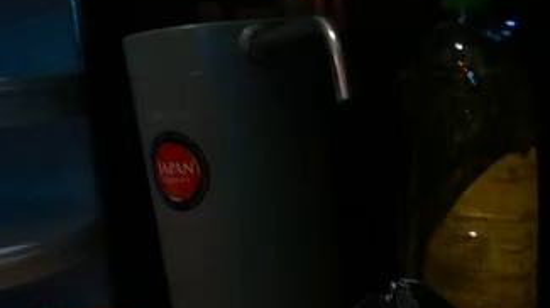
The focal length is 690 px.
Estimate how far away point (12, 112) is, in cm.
43.2
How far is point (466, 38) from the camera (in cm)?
40.5
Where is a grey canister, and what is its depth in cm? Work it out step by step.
Position in the image: (241, 220)
Edge pixels: (158, 229), (339, 203)
Span in the image = √((339 - 158)² + (229 - 203)²) = 183 px
True span ≈ 11.7 cm
Depth = focal length · true span / span in the image = 690 · 11.7 / 183 = 44.1 cm
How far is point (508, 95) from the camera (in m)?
0.405
